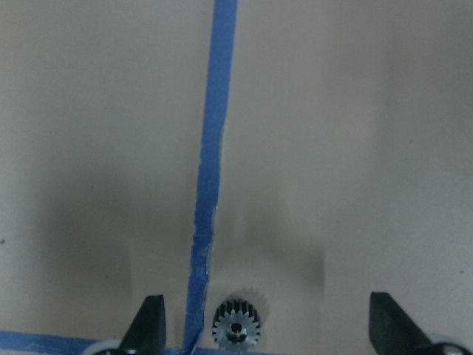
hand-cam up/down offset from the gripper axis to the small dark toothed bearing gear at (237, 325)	Down by 0.01m
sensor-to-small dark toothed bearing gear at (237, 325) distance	0.16m
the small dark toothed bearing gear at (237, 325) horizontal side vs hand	Left
